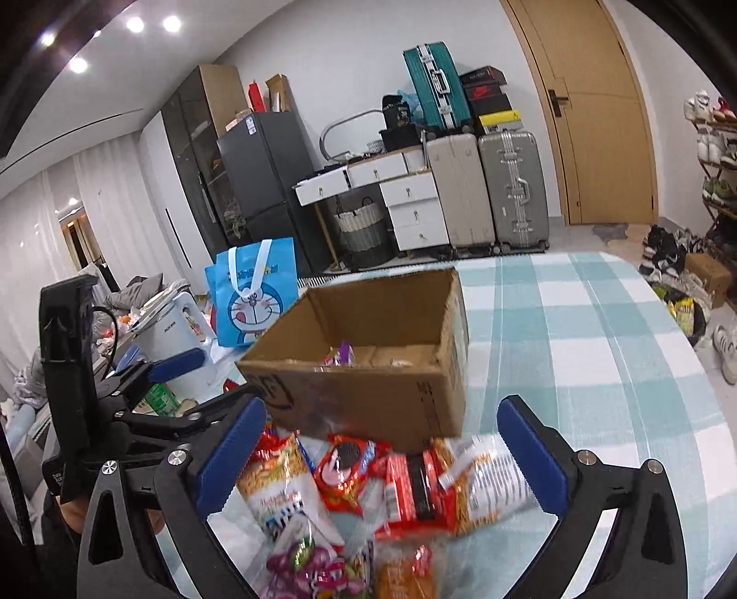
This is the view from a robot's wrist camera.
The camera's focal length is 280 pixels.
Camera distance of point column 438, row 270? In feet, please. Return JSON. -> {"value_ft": 1}
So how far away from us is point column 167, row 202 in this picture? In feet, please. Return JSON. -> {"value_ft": 8}
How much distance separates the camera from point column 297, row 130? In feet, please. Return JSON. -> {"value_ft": 6}
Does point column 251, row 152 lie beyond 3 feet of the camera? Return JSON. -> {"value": true}
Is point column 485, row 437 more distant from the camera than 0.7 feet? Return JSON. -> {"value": false}
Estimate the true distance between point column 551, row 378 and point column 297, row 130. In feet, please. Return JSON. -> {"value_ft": 8}
